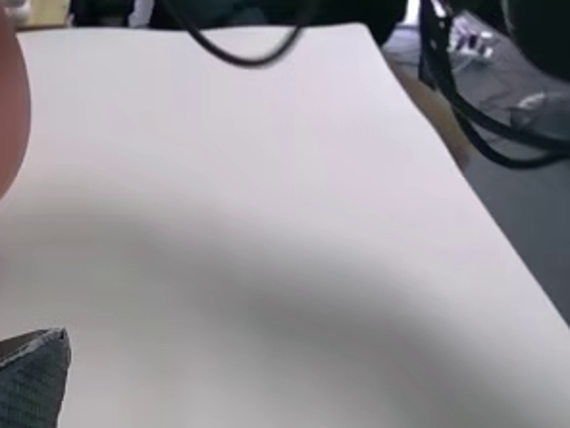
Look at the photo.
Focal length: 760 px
the surface at (468, 282) camera distance: 16.0 in
distance from the surface at (528, 413) to the surface at (359, 373): 3.0 in
camera depth of the surface at (93, 290): 15.1 in
the surface at (359, 373) z distance from camera: 13.4 in
est. distance the surface at (93, 290) to the surface at (495, 346): 7.9 in
the surface at (18, 311) z distance from camera: 14.4 in
